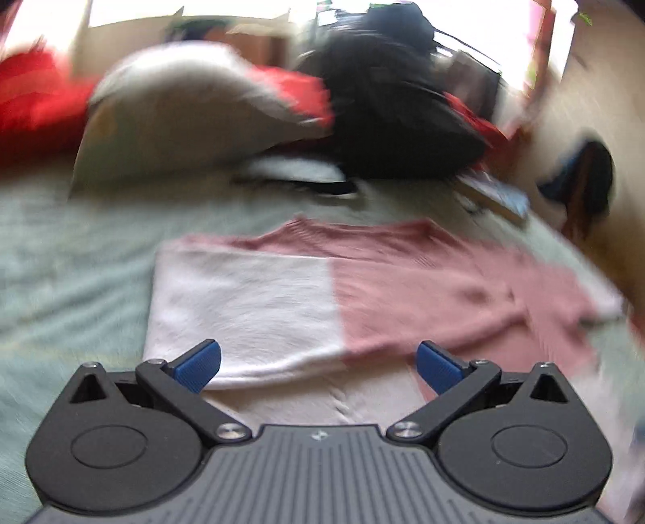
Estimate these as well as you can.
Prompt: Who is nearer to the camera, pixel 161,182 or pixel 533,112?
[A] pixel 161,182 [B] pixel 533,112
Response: A

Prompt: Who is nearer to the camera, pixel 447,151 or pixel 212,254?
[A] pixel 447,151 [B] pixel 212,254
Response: B

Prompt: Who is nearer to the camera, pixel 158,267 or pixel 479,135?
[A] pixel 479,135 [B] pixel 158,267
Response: B

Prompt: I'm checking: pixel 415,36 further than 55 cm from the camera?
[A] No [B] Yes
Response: B

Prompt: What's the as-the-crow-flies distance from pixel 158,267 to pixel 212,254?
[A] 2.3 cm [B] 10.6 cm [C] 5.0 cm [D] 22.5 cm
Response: C

